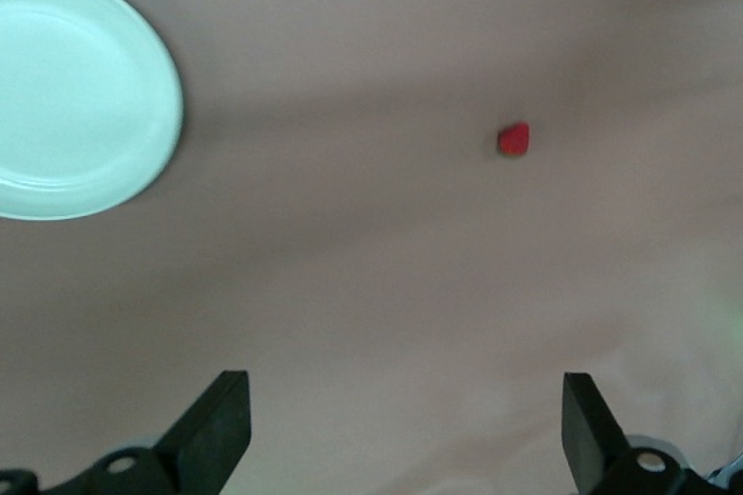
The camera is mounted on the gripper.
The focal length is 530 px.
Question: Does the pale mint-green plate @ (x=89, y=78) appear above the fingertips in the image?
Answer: Yes

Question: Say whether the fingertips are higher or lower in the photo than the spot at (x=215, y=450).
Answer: Higher

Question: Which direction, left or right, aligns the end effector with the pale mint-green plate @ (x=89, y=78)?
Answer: Left

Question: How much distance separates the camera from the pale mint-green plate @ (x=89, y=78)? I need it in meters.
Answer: Approximately 0.421m

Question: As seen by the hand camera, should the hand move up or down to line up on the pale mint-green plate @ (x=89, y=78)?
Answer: Up

